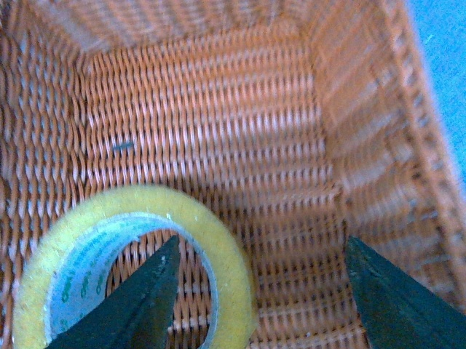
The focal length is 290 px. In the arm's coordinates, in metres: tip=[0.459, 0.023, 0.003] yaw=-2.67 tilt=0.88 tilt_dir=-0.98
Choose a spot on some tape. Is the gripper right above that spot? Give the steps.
Tape: pixel (218, 262)
Where the gripper would land: (262, 260)
Offset right in the image ≈ -0.017 m
Offset up in the image ≈ -0.005 m
Image right, in the arm's axes = (cos(yaw), sin(yaw)) = (cos(-2.67), sin(-2.67)) = (-0.891, -0.454)
Image up, in the arm's axes = (-sin(yaw), cos(yaw)) = (0.454, -0.891)
Move = offset right × image right + offset up × image up = -0.017 × (-0.891, -0.454) + (-0.005) × (0.454, -0.891) = (0.013, 0.012) m
Goal = tip + move = (0.459, 0.023) + (0.013, 0.012) = (0.472, 0.035) m
Length of the move = √(0.013² + 0.012²) = 0.018 m
Lined up (within 0.02 m)? 0.018 < 0.02, so yes
